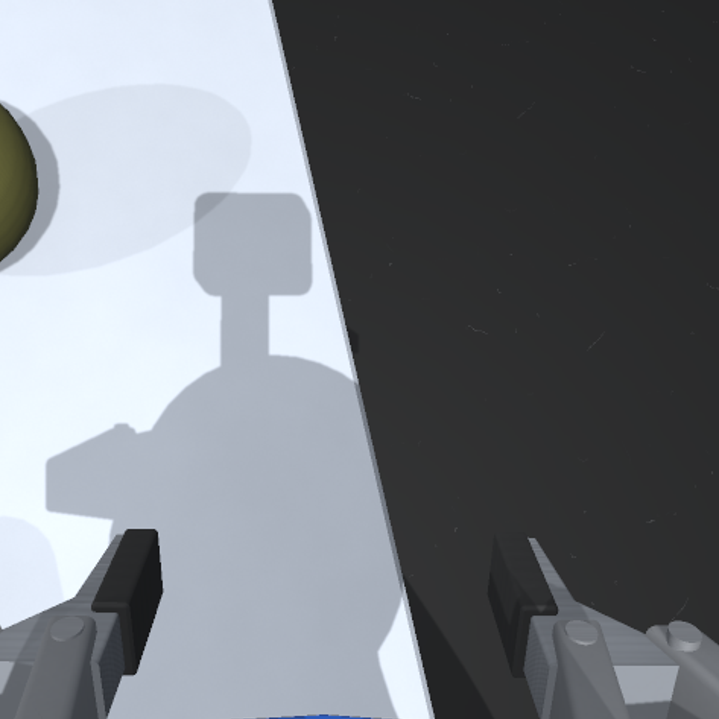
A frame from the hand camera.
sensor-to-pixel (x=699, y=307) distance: 101.3 cm
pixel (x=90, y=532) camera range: 23.6 cm
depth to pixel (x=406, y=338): 93.9 cm
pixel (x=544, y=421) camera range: 93.7 cm
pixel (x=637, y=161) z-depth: 106.2 cm
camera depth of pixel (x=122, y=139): 27.5 cm
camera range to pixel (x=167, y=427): 24.9 cm
